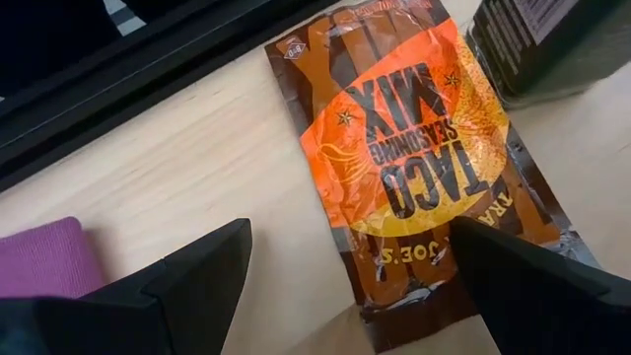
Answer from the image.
Prompt: The purple cloth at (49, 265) and the shiny orange taco seasoning packet, which one is more close to the robot fingers?
A: the purple cloth
B: the shiny orange taco seasoning packet
Response: B

